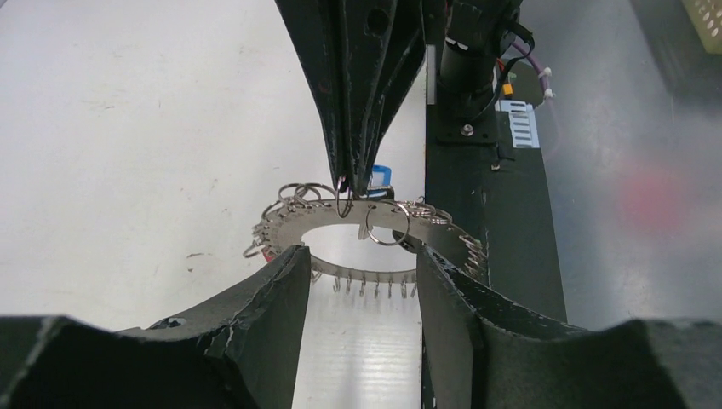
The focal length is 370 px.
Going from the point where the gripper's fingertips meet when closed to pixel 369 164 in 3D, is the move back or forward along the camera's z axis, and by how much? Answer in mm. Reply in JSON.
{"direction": "forward", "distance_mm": 23}

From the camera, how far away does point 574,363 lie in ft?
0.141

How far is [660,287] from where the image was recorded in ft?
1.097

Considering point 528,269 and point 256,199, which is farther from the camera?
point 256,199

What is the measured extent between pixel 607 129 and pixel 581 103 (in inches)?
1.70

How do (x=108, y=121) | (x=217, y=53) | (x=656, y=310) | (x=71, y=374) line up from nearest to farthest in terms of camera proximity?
(x=71, y=374), (x=656, y=310), (x=108, y=121), (x=217, y=53)

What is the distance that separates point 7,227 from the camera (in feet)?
1.314

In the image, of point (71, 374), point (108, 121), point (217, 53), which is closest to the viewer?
point (71, 374)

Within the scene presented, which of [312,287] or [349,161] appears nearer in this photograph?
[349,161]

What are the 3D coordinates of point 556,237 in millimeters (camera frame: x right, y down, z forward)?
(187, 29, 362)

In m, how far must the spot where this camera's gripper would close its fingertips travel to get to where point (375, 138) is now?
0.056

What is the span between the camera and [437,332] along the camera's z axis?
0.108 meters

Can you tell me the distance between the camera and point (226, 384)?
6.4cm

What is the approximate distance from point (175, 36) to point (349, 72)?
51.1 cm

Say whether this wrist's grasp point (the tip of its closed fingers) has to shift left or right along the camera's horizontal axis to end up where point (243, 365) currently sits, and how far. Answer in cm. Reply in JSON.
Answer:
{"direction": "left", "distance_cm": 2.3}

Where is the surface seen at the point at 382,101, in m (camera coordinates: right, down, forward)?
(0.008, -0.049, 0.169)

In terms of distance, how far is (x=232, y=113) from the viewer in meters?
0.458

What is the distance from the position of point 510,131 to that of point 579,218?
0.121 m

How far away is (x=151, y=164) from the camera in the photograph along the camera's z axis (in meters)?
0.429

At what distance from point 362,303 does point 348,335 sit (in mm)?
31

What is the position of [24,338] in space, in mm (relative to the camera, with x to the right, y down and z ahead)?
(-31, 12, 33)

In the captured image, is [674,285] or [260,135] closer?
[674,285]

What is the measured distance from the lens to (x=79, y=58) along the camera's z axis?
521mm

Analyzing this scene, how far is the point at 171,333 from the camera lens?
0.062 metres

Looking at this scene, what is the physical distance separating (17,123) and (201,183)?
0.926 ft

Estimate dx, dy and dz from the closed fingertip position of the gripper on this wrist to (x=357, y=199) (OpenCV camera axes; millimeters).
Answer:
(-3, -22, 30)

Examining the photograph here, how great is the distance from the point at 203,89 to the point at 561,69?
1.511 ft
